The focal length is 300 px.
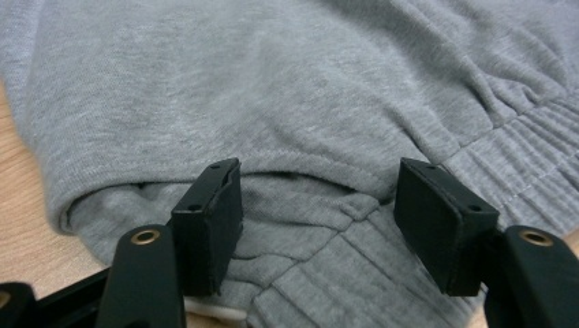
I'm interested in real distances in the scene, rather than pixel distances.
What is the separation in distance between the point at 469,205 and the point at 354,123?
4.7 centimetres

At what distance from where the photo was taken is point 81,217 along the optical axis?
3.45 inches

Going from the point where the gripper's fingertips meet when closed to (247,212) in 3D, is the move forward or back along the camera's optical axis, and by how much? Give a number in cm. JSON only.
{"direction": "back", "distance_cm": 1.9}

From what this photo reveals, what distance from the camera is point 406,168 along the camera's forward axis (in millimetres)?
86

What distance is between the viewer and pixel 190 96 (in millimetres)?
116

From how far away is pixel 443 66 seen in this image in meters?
0.125

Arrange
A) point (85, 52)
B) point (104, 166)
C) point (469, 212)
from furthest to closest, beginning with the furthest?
point (85, 52) > point (104, 166) > point (469, 212)

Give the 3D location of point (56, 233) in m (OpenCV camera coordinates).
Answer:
(-0.076, 0.022, 0.096)

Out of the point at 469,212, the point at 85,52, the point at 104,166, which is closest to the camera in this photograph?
the point at 469,212

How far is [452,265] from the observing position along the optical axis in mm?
68

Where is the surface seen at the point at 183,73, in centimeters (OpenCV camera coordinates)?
(-4.4, -3.8, 12.2)

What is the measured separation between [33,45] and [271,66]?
0.102 m

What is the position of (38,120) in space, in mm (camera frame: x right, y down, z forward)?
(-86, -15, 100)

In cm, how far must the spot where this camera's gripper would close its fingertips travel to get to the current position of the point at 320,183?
1.7

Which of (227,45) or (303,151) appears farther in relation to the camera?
(227,45)

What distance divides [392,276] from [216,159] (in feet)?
0.213

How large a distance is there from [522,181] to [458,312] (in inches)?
1.98

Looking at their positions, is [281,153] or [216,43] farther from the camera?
[216,43]

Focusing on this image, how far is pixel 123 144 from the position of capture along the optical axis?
99mm

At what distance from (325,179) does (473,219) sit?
43mm

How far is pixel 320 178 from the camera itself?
97 millimetres

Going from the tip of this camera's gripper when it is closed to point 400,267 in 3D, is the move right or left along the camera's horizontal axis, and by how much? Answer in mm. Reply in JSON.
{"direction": "right", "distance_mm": 22}

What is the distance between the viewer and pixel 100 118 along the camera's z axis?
101 millimetres

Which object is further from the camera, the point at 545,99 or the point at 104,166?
the point at 545,99

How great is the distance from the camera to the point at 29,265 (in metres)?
0.096

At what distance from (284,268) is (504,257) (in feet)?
0.169

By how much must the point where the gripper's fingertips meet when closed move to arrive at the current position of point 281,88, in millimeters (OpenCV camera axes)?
(-13, -37, 3)
